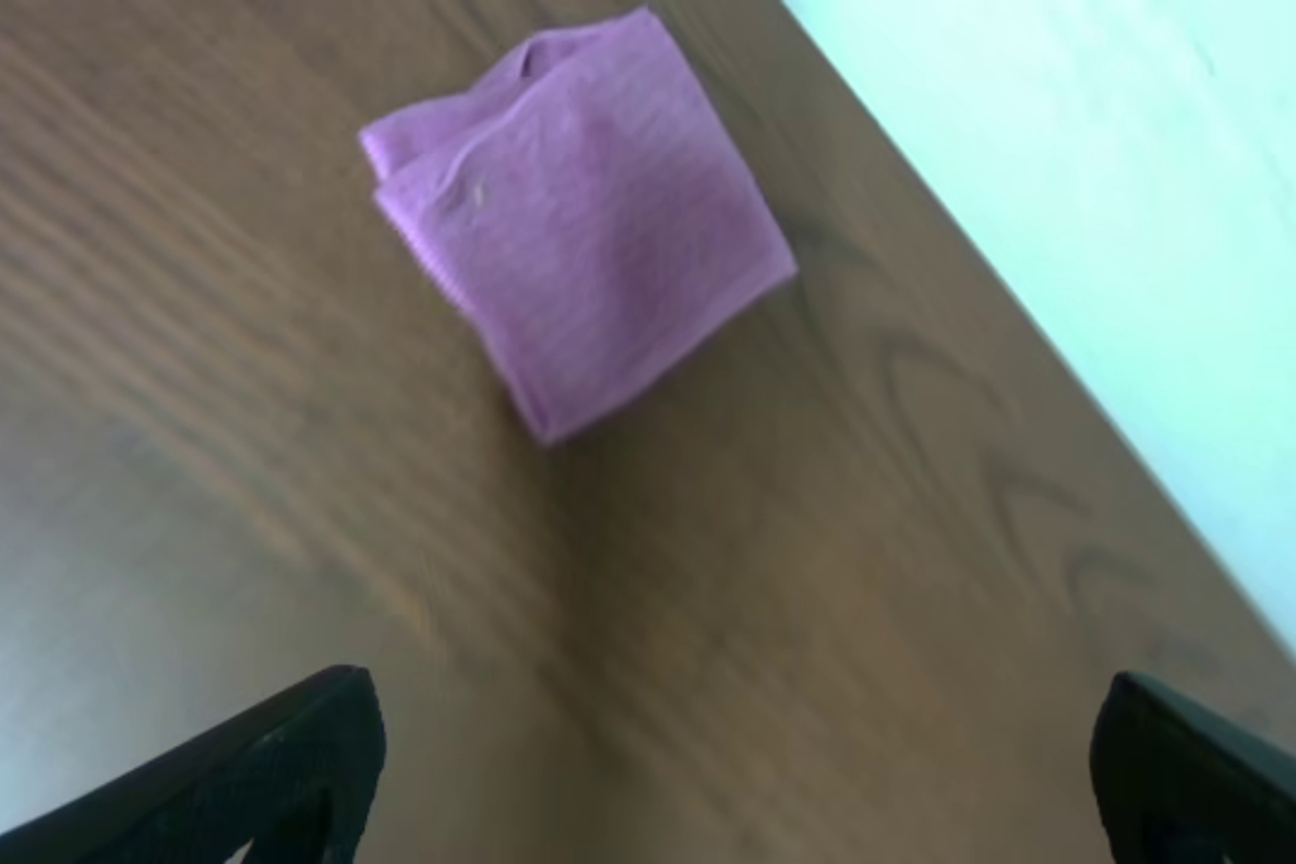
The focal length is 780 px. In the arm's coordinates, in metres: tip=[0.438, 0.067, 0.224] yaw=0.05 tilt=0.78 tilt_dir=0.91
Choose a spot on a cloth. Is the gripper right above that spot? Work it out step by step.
Cloth: pixel (572, 202)
Spot straight below the gripper: (389, 579)
Error right in the image: about 0.048 m
Error up in the image: about 0.142 m
Image right, in the arm's axes = (cos(yaw), sin(yaw)) = (cos(0.05), sin(0.05)) = (0.999, 0.050)
Image up, in the arm's axes = (-sin(yaw), cos(yaw)) = (-0.050, 0.999)
Move = error right * image right + error up * image up = 0.048 * (0.999, 0.050) + 0.142 * (-0.050, 0.999) = (0.041, 0.144) m
Target = tip + move = (0.438, 0.067) + (0.041, 0.144) = (0.479, 0.211) m
Distance to move = sqrt(0.041^2 + 0.144^2) = 0.150 m
Lined up (within 0.02 m)? 0.150 >= 0.02, so no
